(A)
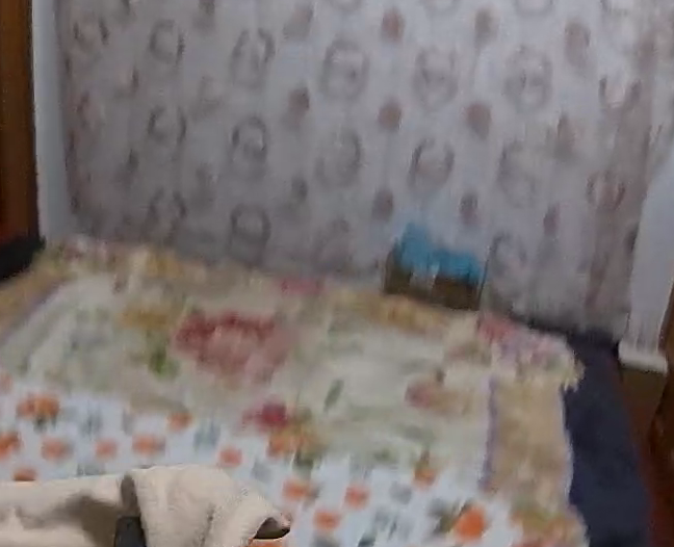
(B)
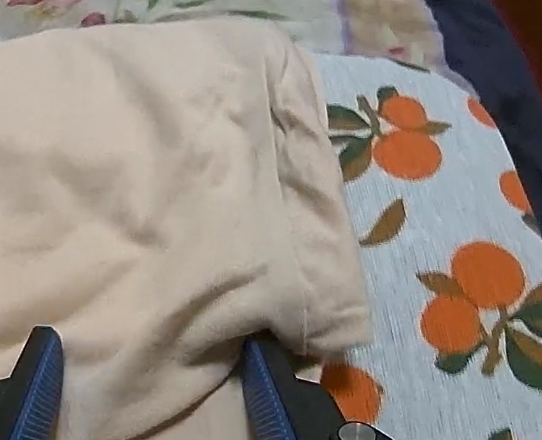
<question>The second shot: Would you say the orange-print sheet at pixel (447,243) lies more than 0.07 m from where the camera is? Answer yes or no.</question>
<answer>yes</answer>
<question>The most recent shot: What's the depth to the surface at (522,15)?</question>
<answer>approx. 1.45 m</answer>
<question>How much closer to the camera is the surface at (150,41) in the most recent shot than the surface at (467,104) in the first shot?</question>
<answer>1.94 m</answer>
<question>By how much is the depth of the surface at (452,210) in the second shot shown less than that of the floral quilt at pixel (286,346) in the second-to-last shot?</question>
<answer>1.19 m</answer>
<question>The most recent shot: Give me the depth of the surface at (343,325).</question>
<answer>approx. 0.13 m</answer>
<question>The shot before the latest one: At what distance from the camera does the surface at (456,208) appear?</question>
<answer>approx. 2.23 m</answer>
